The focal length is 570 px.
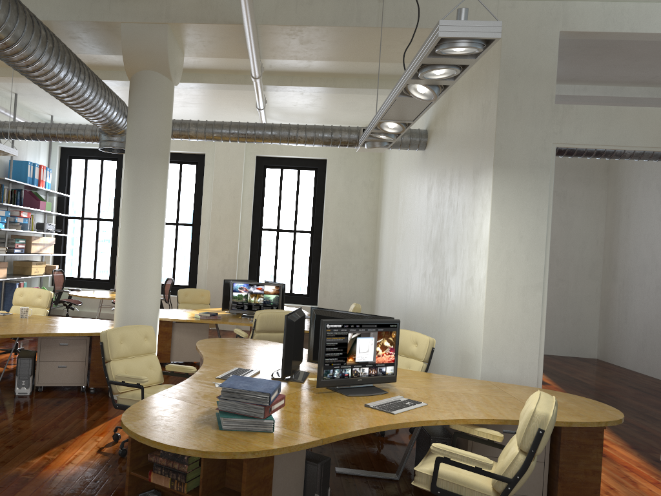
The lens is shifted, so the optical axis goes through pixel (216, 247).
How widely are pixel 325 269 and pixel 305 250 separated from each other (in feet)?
26.1

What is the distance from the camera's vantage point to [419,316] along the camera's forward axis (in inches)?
326

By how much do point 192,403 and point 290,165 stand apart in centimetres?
989

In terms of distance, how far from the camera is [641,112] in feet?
18.3

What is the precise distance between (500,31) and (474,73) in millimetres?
4091

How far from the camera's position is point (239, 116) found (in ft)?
37.4

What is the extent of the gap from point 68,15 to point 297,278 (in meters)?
15.5

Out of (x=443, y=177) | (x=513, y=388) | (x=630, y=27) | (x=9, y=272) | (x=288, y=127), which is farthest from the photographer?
(x=9, y=272)

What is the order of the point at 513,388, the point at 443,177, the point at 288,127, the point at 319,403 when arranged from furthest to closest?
the point at 288,127
the point at 443,177
the point at 513,388
the point at 319,403

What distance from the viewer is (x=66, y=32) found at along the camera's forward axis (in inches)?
259

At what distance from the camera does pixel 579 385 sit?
8.99 metres

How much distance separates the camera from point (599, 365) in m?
11.1

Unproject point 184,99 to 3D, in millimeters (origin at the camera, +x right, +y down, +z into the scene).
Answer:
(-564, -2689, 10344)

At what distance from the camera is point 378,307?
38.4 feet

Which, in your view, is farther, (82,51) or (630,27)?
(82,51)

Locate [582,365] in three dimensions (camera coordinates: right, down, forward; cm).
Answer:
(708, 226, 1106)

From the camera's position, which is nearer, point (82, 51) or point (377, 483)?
point (377, 483)

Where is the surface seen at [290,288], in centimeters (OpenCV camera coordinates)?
(171, 92, 1310)

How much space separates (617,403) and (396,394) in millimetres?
5525

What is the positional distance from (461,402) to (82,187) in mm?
16291

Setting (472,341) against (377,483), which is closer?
(377,483)

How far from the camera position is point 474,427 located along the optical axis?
12.6 feet

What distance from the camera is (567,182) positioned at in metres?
12.2
